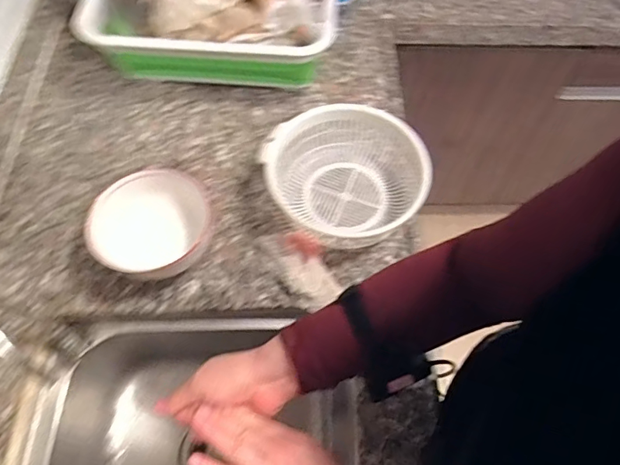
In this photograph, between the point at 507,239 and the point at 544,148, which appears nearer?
the point at 507,239

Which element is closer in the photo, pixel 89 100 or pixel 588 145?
pixel 89 100

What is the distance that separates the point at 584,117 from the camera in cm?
112.2

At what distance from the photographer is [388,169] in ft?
2.28

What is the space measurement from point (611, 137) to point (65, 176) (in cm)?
124.5

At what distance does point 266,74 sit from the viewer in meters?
0.73

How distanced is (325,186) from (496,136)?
27.59 inches

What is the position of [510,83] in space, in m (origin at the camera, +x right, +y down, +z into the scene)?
(0.454, -0.338, 1.023)

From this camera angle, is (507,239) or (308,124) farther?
(308,124)

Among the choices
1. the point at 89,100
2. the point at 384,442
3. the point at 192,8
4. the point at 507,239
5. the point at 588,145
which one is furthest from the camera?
the point at 588,145

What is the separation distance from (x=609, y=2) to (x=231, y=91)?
2.506 feet

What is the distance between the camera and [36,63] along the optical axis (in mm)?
783

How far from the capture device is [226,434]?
0.42 meters

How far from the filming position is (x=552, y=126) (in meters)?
1.15

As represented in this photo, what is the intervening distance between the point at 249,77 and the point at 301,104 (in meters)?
0.09

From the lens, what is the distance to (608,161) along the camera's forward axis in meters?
0.28

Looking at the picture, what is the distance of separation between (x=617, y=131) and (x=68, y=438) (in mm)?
1345

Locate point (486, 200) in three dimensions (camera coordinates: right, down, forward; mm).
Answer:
(573, -103, 1474)

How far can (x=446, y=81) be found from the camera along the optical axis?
101.6 cm

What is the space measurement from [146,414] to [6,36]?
23.68 inches

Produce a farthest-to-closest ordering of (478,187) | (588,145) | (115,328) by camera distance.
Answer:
(478,187)
(588,145)
(115,328)

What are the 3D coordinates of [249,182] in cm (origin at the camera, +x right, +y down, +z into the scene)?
(-8.7, -7.3, 68.7)

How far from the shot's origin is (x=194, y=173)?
0.69m
